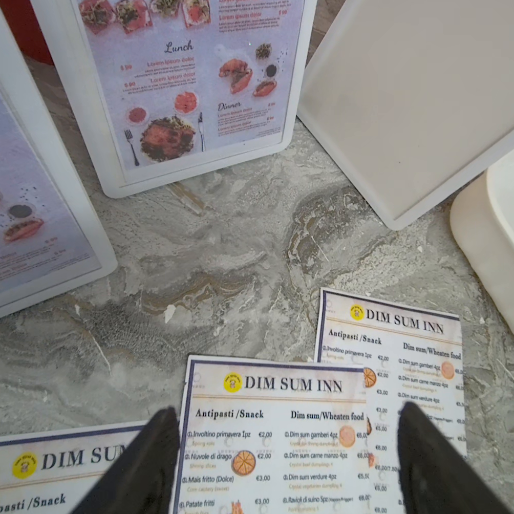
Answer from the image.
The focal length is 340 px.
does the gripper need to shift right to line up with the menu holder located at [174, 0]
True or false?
False
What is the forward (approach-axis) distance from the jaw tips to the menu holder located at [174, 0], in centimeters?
16.1cm
